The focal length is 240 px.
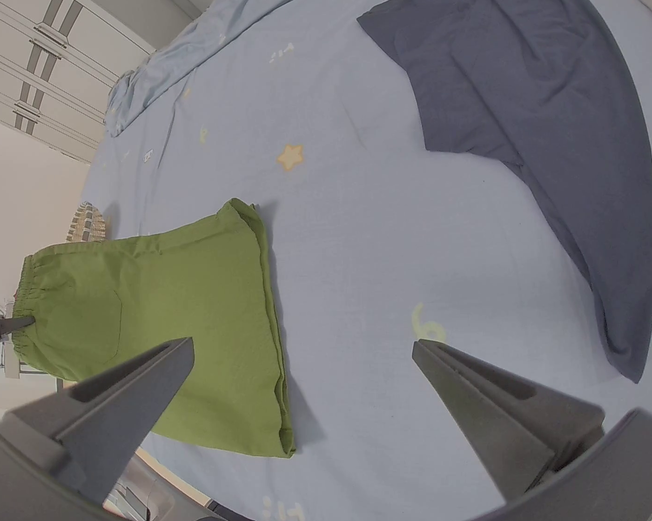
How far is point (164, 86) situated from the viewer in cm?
52.6

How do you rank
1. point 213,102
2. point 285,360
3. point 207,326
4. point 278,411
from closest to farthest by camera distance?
1. point 278,411
2. point 285,360
3. point 207,326
4. point 213,102

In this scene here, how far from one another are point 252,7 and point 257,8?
15 mm

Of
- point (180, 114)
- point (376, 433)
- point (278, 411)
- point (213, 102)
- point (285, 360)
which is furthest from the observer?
point (180, 114)

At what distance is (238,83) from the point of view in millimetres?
348

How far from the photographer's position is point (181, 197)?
0.34 m

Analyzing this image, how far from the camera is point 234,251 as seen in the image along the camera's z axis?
0.25 metres

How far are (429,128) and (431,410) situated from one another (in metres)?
0.23

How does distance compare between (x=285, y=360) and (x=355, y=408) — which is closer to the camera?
(x=355, y=408)

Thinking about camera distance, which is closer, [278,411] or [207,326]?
[278,411]

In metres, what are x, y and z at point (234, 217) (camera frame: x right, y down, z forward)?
(-0.096, -0.044, 0.238)

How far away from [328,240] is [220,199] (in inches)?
6.87

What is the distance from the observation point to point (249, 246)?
0.814ft

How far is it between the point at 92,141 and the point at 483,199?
7.887ft

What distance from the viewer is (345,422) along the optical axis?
18.8 centimetres

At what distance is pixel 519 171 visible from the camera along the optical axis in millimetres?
158

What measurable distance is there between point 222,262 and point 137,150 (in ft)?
1.84

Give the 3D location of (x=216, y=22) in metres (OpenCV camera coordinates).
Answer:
(-0.277, -0.622, 0.402)

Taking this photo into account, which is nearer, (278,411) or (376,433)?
(376,433)

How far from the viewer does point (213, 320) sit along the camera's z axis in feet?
0.82

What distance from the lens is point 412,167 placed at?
20.2cm

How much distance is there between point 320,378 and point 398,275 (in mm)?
110

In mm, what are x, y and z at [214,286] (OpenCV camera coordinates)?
(-126, 33, 257)
